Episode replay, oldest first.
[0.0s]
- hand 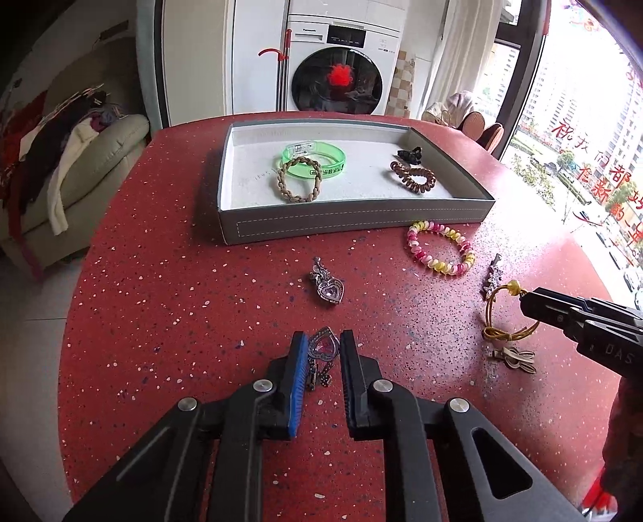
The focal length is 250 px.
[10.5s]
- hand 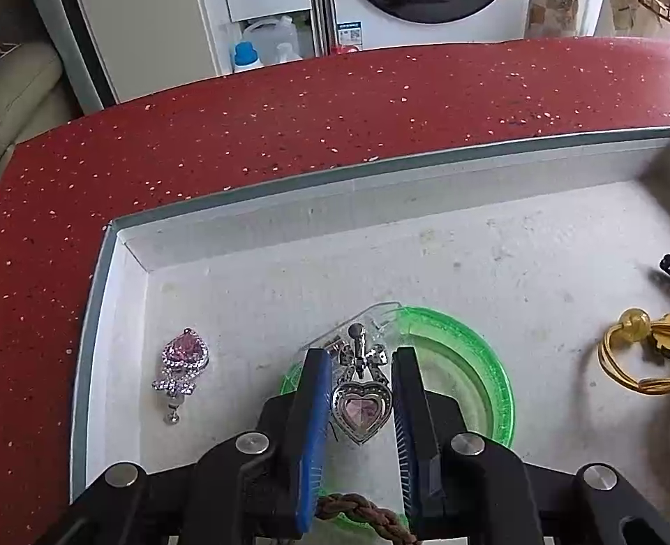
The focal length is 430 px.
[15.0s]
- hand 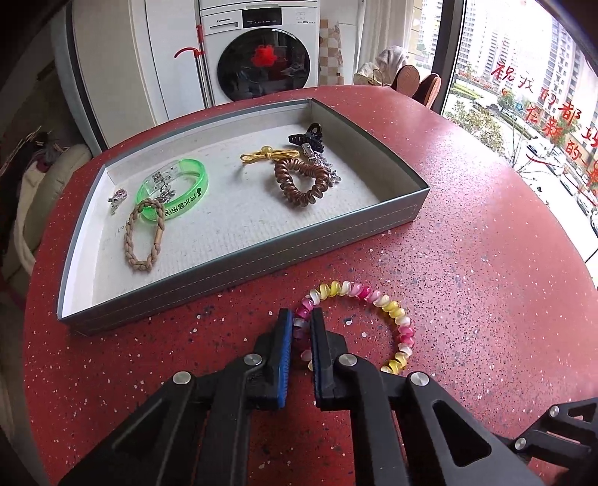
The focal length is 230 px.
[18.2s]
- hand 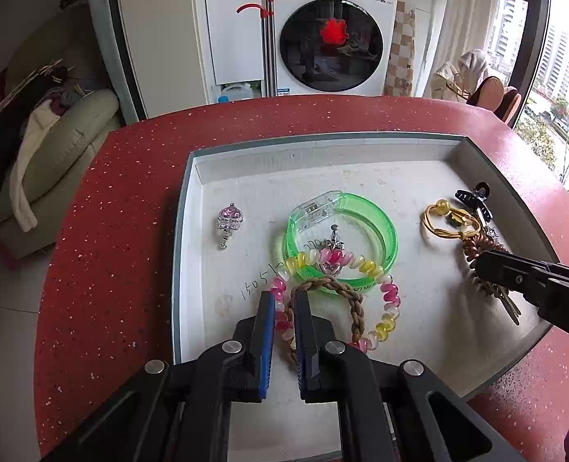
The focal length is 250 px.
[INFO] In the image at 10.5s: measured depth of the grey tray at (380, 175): 16.7 cm
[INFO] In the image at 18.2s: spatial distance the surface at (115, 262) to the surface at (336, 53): 119.7 cm
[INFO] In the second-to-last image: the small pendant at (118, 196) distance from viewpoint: 18.5 cm
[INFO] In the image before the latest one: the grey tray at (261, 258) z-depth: 12.8 cm
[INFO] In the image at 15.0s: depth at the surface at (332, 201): 18.3 cm
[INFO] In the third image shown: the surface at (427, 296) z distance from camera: 13.9 cm
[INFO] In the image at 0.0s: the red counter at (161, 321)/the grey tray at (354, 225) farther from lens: the grey tray
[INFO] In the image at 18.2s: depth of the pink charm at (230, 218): 17.4 cm
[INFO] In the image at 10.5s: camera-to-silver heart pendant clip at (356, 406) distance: 12.3 cm
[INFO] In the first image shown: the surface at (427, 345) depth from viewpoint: 15.5 cm
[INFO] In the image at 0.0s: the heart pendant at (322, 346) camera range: 12.6 cm
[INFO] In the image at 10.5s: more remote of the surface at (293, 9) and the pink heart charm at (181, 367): the surface at (293, 9)
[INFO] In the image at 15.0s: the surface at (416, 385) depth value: 6.2 cm
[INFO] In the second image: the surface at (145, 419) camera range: 14.5 cm
